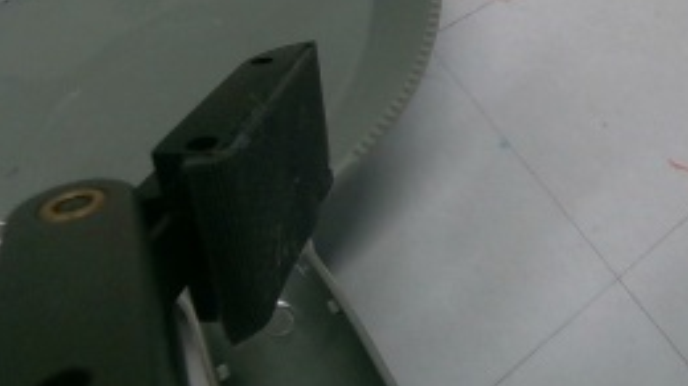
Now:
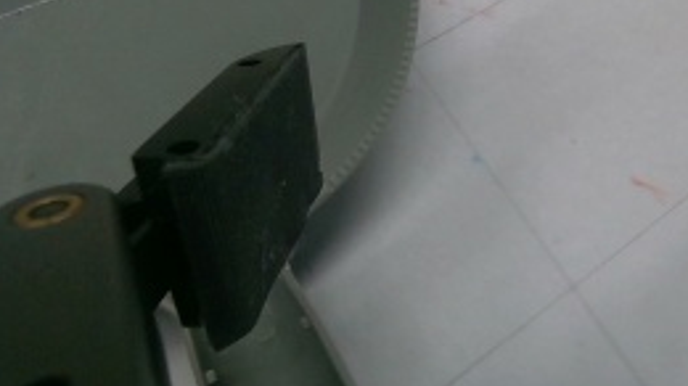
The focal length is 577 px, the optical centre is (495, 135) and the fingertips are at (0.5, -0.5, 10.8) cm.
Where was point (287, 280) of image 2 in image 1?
[315, 265]
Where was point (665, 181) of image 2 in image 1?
out of view
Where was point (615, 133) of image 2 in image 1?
[647, 116]
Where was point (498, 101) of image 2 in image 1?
[523, 85]
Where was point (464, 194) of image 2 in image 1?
[493, 181]
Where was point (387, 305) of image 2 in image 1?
[418, 299]
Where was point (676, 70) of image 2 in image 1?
out of view
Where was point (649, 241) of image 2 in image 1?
out of view
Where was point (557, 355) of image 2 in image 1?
[607, 353]
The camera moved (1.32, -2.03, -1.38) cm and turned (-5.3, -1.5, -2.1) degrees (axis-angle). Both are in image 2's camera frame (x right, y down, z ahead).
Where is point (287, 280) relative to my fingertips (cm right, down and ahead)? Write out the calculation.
Same point in image 1: (315, 265)
Lens distortion: small
Corrected for the turn = (315, 265) rotated by (5.3, 1.5, 2.1) degrees = (331, 203)
Disparity in y = 203 - 280 = -77 px
Pixels from centre = 203 - 135 = 68 px
Depth = (focal length * move down - pixels from centre * move ahead) / disparity = (577 * (-2.03) - 68 * (-1.38)) / (-77) = (-1171.31 - (-93.84)) / (-77) = -1077.47 / (-77) = 14.0 cm
Right of the camera = (x - centre x) * depth / focal length = (287 - 495) * 14.0 / 577 = -5.0 cm
Down from the camera = (y - centre y) * depth / focal length = (280 - 135) * 14.0 / 577 = 3.5 cm
From the fingertips = (right, down, depth) - fingertips = (-5.0, 3.5, 14.0) - (0.5, -0.5, 10.8) = (-5.5, 4.0, 3.2) cm
Between the fingers? no
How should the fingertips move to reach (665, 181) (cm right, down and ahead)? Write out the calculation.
Same point in image 1: out of view, so can't triangulate
Depth by eye ~ 18.9 cm
Right of the camera = (x - centre x) * depth / focal length = (665 - 495) * 18.9 / 577 = 5.6 cm
Down from the camera = (y - centre y) * depth / focal length = (181 - 135) * 18.9 / 577 = 1.5 cm
From the fingertips = (right, down, depth) - fingertips = (5.6, 1.5, 18.9) - (0.5, -0.5, 10.8) = (5.1, 2.0, 8.1) cm
Between the fingers? no
